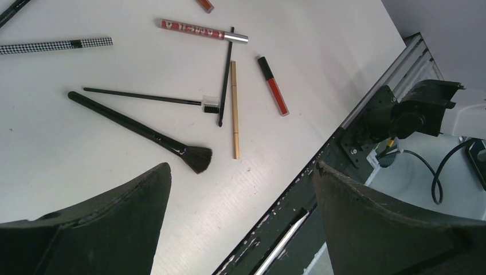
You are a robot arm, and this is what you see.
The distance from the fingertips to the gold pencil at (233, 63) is 11 inches.
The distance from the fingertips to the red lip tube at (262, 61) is 12 inches.
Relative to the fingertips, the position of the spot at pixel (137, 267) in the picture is lower.
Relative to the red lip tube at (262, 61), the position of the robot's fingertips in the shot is lower.
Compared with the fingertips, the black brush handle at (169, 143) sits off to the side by 4 inches to the left.
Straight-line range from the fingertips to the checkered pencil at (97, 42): 11 inches.
